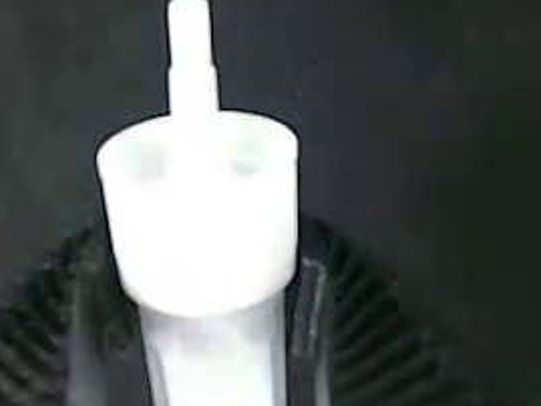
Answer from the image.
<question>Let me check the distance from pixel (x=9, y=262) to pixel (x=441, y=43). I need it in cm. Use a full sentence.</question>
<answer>A straight line from pixel (x=9, y=262) to pixel (x=441, y=43) would be 9.9 centimeters long.</answer>
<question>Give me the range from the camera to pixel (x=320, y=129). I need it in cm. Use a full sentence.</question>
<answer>In camera coordinates, pixel (x=320, y=129) has a depth of 17.9 centimeters.</answer>
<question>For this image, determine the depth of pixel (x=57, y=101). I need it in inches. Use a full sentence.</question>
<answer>The estimated depth of pixel (x=57, y=101) from the camera is 6.9 inches.</answer>
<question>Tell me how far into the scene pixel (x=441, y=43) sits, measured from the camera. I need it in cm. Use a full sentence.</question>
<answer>The distance between the lens and pixel (x=441, y=43) is 17.2 centimeters.</answer>
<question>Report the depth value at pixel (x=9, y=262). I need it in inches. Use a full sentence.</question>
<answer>Pixel (x=9, y=262) sits 7.5 inches from the camera.</answer>
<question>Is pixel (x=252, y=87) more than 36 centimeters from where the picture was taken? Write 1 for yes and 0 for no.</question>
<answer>0</answer>
